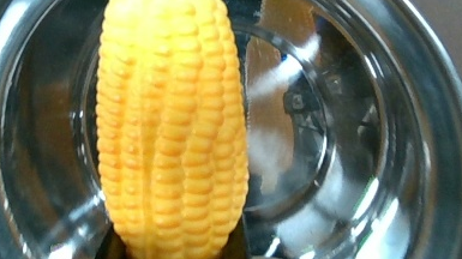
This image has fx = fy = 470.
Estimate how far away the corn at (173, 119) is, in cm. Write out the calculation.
True size ~ 4.3 cm
Endpoints: (97, 125), (243, 115)
Size in the image = sqrt((243 - 97)**2 + (125 - 115)**2) = 146 px
Distance = focal length * true size / size in the image = 470 * 4.3 / 146 = 13.8 cm
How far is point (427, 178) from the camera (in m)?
0.18
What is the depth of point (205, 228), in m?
0.13
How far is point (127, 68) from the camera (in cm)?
12.8
